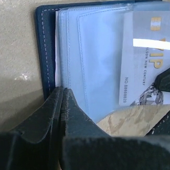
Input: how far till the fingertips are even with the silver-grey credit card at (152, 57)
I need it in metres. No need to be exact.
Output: ~0.04m
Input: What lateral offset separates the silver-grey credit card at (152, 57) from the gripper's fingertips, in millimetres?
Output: Right by 76mm
